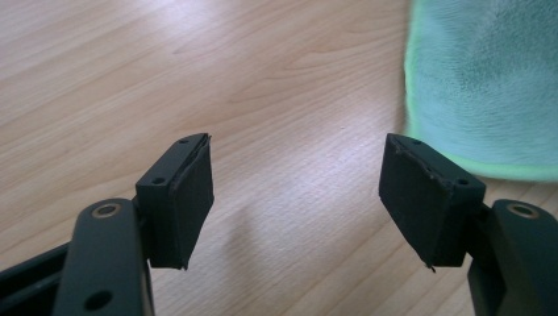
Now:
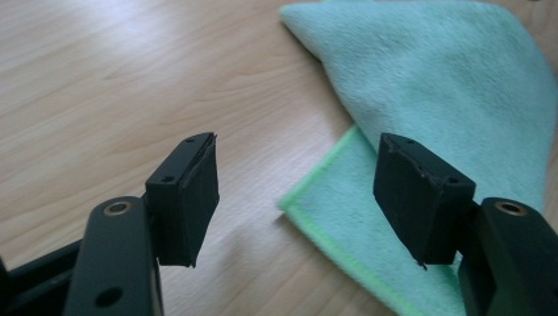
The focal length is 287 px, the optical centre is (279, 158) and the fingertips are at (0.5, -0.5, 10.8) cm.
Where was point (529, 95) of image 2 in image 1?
out of view
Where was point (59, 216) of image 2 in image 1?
[132, 189]
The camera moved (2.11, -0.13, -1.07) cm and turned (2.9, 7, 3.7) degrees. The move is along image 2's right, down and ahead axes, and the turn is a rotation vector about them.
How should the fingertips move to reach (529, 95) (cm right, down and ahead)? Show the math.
Same point in image 1: out of view, so can't triangulate
Depth ≈ 17.9 cm
Right of the camera ≈ 15.8 cm
Down from the camera ≈ -4.0 cm
From the fingertips = (right, down, depth) − fingertips = (15.8, -4.0, 17.9) − (0.5, -0.5, 10.8) = (15.3, -3.5, 7.1) cm
Between the fingers? no
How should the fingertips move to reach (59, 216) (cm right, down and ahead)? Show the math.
Same point in image 1: (132, 189)
Lens distortion: small
Without the rotation = (132, 189) rotated by (-2.9, -7, -3.7) degrees = (86, 218)
Shift in x = 86 − 59 = 27 px
Pixels from centre = 86 − 279 = -193 px
Depth = (focal length × move right − pixels from centre × move ahead) ÷ shift = (287 × 2.11 − (-193) × (-1.07)) ÷ 27 = (605.57 − 206.51) ÷ 27 = 399.06 ÷ 27 = 14.8 cm
Right of the camera ≈ -11.5 cm
Down from the camera ≈ 3.0 cm
From the fingertips = (right, down, depth) − fingertips = (-11.5, 3.0, 14.8) − (0.5, -0.5, 10.8) = (-12.0, 3.5, 4.0) cm
Between the fingers? no
